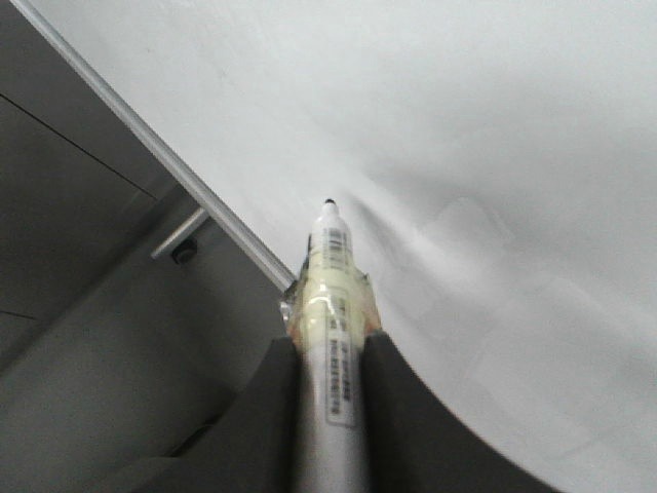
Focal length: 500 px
the spot at pixel x=184, y=147 observed depth (centimetres): 33
depth at the spot at pixel x=568, y=366 (centimetres): 17
3D distance between the spot at pixel x=484, y=381 and the spot at pixel x=184, y=147 (centimetres): 23
the spot at pixel x=381, y=473 z-depth (centimetres): 9
Euclidean distance the spot at pixel x=381, y=473 to the spot at pixel x=568, y=366 (centimetres): 11
farther from viewpoint the spot at pixel x=484, y=381 vs the spot at pixel x=544, y=286: spot at pixel x=484, y=381
farther object (the spot at pixel x=55, y=440 | the spot at pixel x=37, y=121): spot at pixel x=55, y=440
